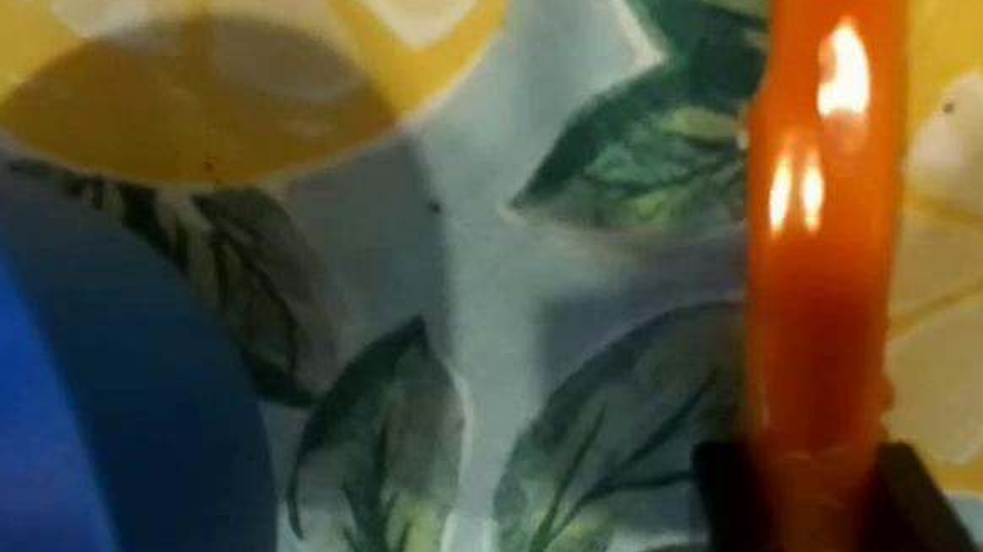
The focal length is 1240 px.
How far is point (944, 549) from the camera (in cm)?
13.5
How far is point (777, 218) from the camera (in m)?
0.148
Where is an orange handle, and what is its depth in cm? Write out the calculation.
Pixel: (825, 149)
Endpoints: (747, 214), (897, 219)
Size in pixels = √((897 - 747)² + (219 - 214)²) = 150 px
Physical size ≈ 1.8 cm
Distance = focal length · physical size / size in pixels = 1240 · 1.8 / 150 = 14.9 cm
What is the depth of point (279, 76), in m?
0.146
